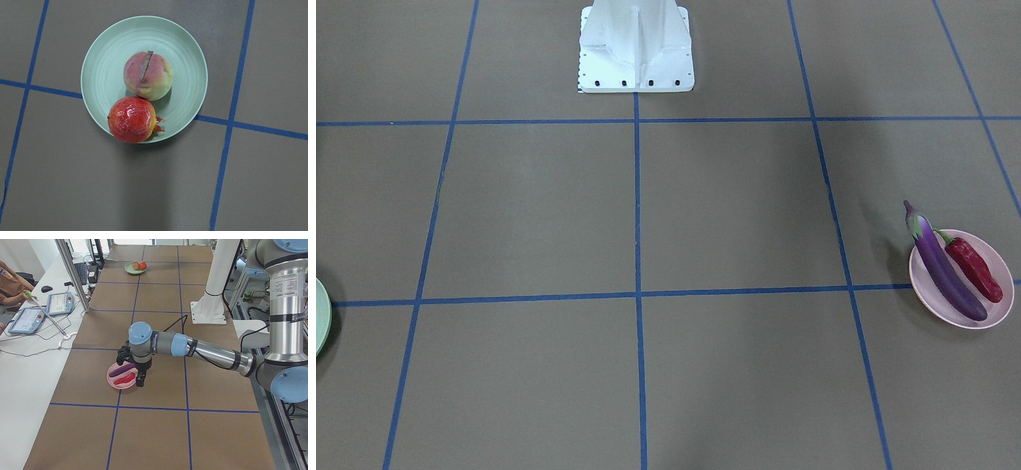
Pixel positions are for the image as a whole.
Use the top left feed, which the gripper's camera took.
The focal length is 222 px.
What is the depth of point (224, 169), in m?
0.398
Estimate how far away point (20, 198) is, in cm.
44.1
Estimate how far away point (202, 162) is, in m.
0.403
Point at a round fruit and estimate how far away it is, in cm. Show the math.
Location: (131, 120)
Edge pixels: (110, 131), (154, 109)
Span in pixels = sqrt((154 - 110)**2 + (131 - 109)**2) = 49 px
True span ~ 8.0 cm
Distance = focal length * true span / span in pixels = 222 * 8.0 / 49 = 36.2 cm
